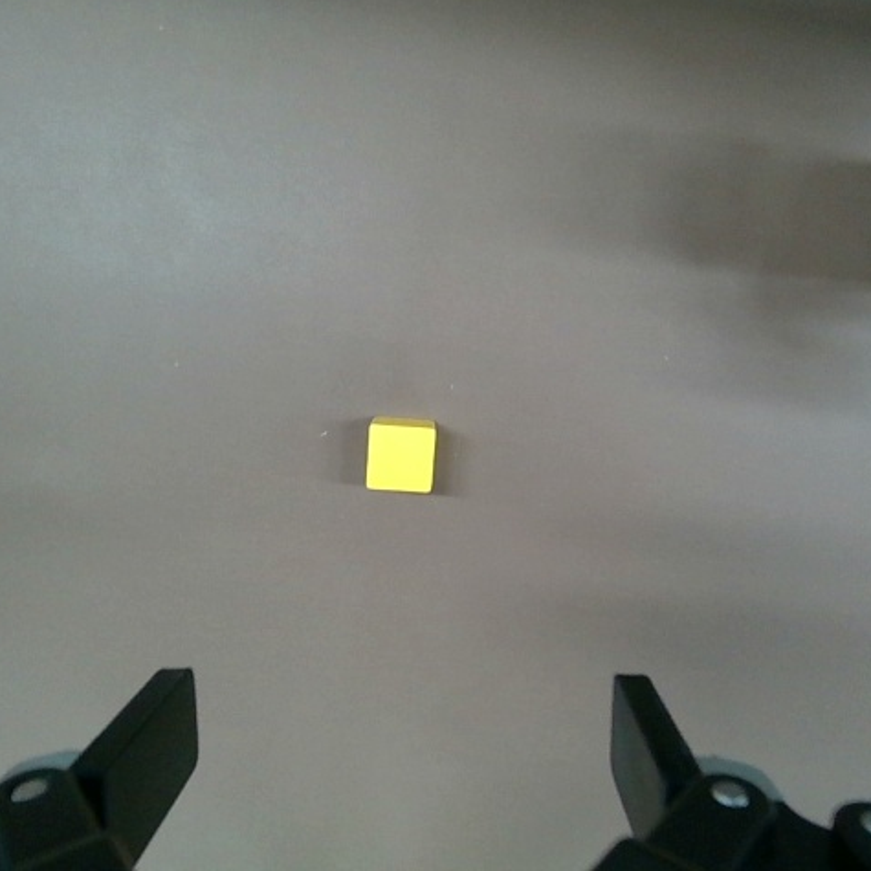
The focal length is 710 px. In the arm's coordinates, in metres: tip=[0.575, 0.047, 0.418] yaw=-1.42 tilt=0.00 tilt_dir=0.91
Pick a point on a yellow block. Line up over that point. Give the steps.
Yellow block: pixel (402, 444)
Spot straight below the gripper: (440, 448)
Error right in the picture ≈ -0.028 m
Error up in the picture ≈ 0.010 m
Picture right, in the arm's axes = (cos(yaw), sin(yaw)) = (cos(-1.42), sin(-1.42)) = (0.150, -0.989)
Picture up, in the arm's axes = (-sin(yaw), cos(yaw)) = (0.989, 0.150)
Move = error right · picture right + error up · picture up = -0.028 · (0.150, -0.989) + 0.010 · (0.989, 0.150) = (0.006, 0.029) m
New position = tip + move = (0.575, 0.047) + (0.006, 0.029) = (0.581, 0.076) m
Distance to move = √(0.006² + 0.029²) = 0.030 m
Lined up before the move (within 0.02 m)? 0.030 ≥ 0.02, so no
